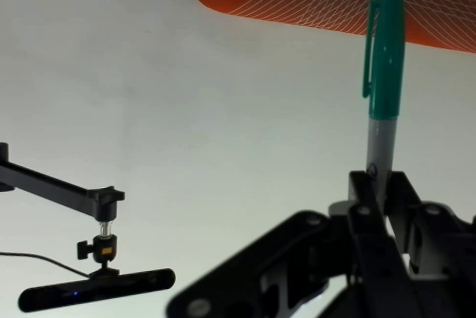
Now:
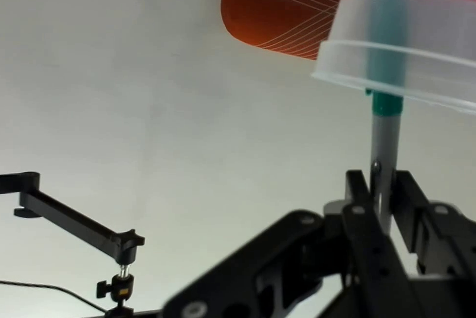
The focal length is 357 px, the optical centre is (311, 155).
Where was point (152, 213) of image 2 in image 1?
[137, 200]
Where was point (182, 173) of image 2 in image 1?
[165, 155]
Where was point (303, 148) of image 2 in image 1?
[287, 118]
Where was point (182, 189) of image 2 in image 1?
[166, 172]
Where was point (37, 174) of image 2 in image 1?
[4, 144]
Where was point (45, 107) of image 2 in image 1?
[13, 96]
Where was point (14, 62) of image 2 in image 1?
out of view
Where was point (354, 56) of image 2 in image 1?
out of view
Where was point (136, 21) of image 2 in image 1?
out of view
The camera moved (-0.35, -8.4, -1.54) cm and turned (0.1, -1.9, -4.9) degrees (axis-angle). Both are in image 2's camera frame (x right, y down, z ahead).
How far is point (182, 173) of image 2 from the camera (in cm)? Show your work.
Same point in image 1: (165, 155)
Lens distortion: small
Corrected for the turn = (165, 155) rotated by (-0.1, 1.9, 4.9) degrees = (179, 144)
Disparity in y = 144 - 173 = -29 px
Pixels from centre = 144 - 155 = -11 px
Depth = (focal length * move down - pixels from centre * move ahead) / disparity = (357 * (-8.4) - (-11) * (-1.54)) / (-29) = (-2998.8 - 16.94) / (-29) = -3015.74 / (-29) = 104.0 cm
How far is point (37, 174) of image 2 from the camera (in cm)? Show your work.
Same point in image 1: (4, 144)
Lens distortion: small
Corrected for the turn = (4, 144) rotated by (-0.1, 1.9, 4.9) degrees = (26, 120)
Disparity in y = 120 - 174 = -54 px
Pixels from centre = 120 - 155 = -35 px
Depth = (focal length * move down - pixels from centre * move ahead) / disparity = (357 * (-8.4) - (-35) * (-1.54)) / (-54) = (-2998.8 - 53.9) / (-54) = -3052.7 / (-54) = 56.5 cm
